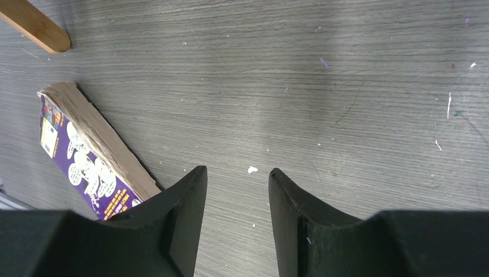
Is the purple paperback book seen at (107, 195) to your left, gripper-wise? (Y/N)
Y
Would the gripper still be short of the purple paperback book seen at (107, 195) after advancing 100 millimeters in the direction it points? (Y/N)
N
